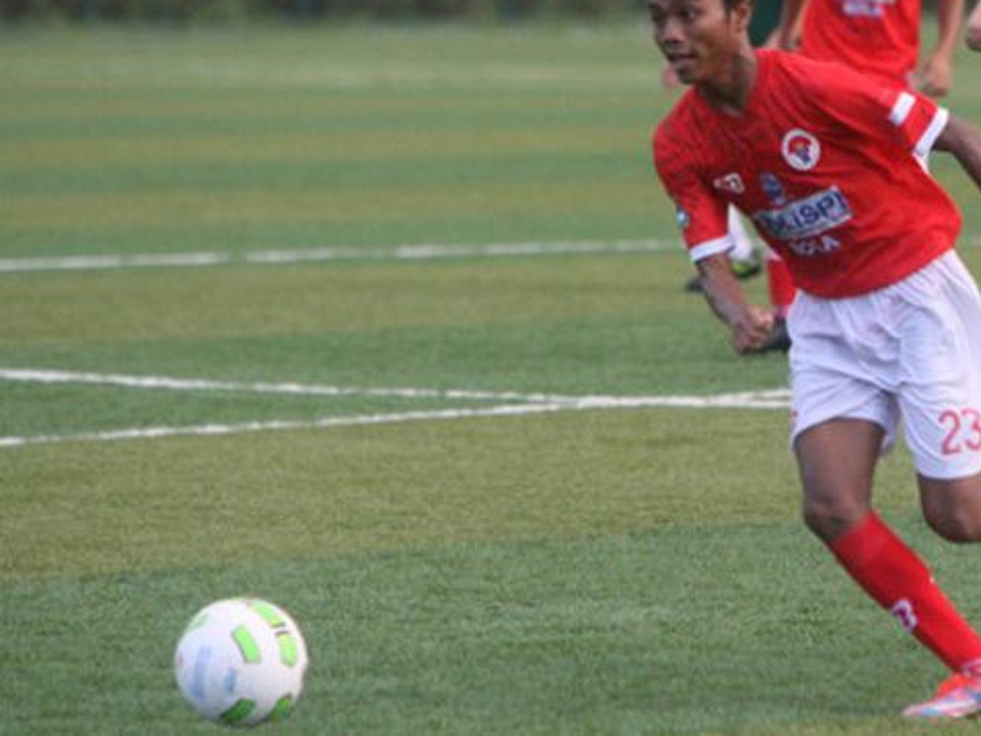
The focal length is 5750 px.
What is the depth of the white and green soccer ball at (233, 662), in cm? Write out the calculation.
Edge pixels: (172, 662), (309, 662)
True span ~ 28.7 cm
Span in the image = 309 - 172 = 137 px
Depth = focal length * true span / span in the image = 5750 * 28.7 / 137 = 1204.6 cm
